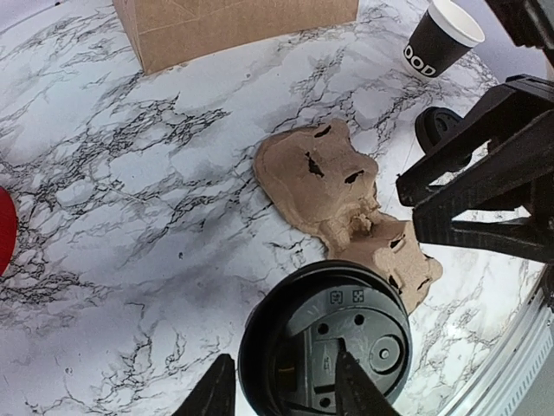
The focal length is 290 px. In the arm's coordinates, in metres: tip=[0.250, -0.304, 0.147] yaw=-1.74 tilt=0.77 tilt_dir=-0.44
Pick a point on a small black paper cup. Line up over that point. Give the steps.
Small black paper cup: at (447, 32)
Where the gripper would land: (273, 356)
Gap right in the image ≈ 0.220 m
Gap up in the image ≈ 0.315 m
Image right, in the arm's axes = (cos(yaw), sin(yaw)) = (cos(-1.74), sin(-1.74)) = (-0.168, -0.986)
Image up, in the arm's axes = (-sin(yaw), cos(yaw)) = (0.986, -0.168)
Move = gap right × image right + gap up × image up = 0.220 × (-0.168, -0.986) + 0.315 × (0.986, -0.168) = (0.274, -0.270) m
Target = tip + move = (0.250, -0.304) + (0.274, -0.270) = (0.524, -0.574) m
Length of the move = √(0.274² + (-0.270)²) = 0.385 m
Lined up before moving (within 0.02 m)? 0.385 ≥ 0.02, so no
